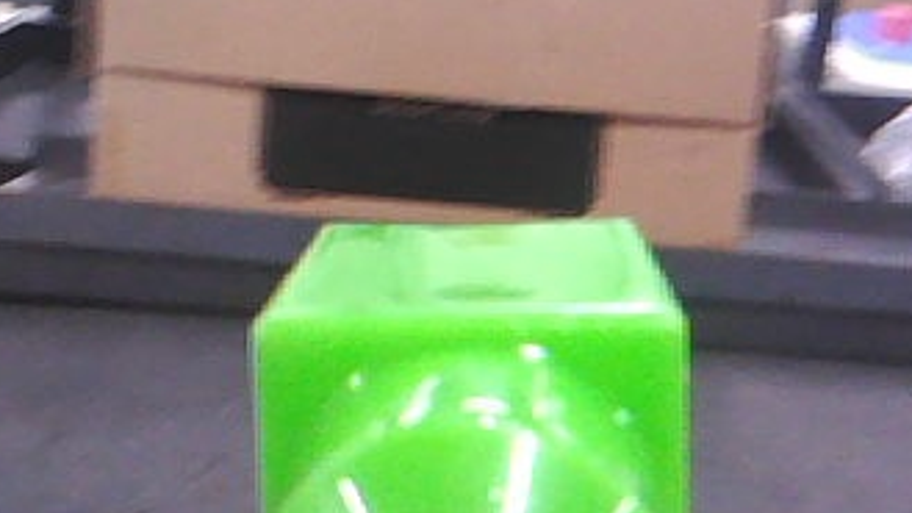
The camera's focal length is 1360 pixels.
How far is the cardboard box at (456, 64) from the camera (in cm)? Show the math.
Physical size ≈ 45.2 cm
Endpoints: (100, 36), (766, 90)
Apparent size = √((766 - 100)² + (90 - 36)²) = 668 px
Distance from the camera = focal length · physical size / apparent size = 1360 · 45.2 / 668 = 92.0 cm
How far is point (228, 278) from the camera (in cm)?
93.9
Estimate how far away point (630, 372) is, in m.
0.099
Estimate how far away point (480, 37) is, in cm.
91.9
